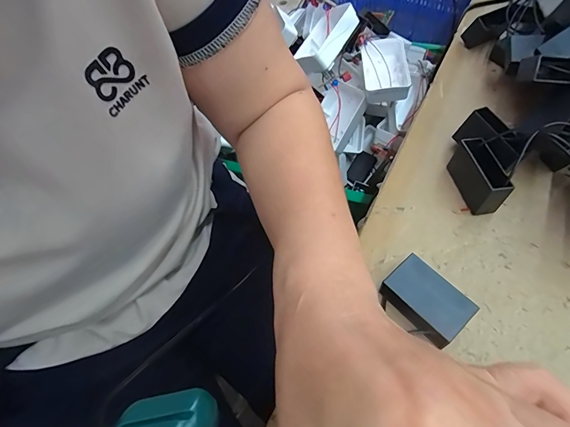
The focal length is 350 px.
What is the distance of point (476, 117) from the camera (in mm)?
250

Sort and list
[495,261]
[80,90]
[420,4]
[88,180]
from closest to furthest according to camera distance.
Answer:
[80,90] < [88,180] < [495,261] < [420,4]

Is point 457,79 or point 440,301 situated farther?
point 457,79

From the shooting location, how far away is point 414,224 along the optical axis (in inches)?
9.62

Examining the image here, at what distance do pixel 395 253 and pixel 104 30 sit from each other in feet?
0.672

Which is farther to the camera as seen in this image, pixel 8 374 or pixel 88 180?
pixel 8 374

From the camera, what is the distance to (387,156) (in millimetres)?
451

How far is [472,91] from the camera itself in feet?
1.061

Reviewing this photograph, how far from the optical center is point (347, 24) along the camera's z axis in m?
0.451

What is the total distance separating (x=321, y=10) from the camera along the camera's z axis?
18.20 inches

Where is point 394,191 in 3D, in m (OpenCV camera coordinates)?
(0.083, -0.016, 0.261)

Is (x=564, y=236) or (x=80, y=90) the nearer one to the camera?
(x=80, y=90)

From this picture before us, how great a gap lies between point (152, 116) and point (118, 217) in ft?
0.216

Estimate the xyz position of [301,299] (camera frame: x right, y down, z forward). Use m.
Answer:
(0.008, 0.038, 0.156)

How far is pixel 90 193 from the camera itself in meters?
0.204

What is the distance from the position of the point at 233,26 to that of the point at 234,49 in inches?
0.49

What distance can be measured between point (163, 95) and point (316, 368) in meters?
0.170

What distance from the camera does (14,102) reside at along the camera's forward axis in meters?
0.168

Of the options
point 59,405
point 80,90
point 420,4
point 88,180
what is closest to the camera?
point 80,90

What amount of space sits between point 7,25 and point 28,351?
0.865 feet

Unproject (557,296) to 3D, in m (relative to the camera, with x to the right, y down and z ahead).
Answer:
(0.169, 0.052, 0.205)

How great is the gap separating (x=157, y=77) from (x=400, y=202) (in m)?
0.178

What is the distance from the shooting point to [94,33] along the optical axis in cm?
17.4
